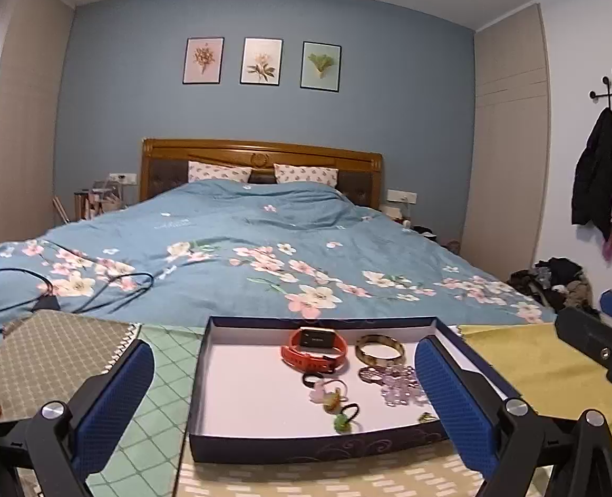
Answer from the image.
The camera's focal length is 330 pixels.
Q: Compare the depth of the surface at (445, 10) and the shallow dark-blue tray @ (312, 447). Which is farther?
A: surface at (445, 10)
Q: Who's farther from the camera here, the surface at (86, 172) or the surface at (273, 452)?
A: surface at (86, 172)
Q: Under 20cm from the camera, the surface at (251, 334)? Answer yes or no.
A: no
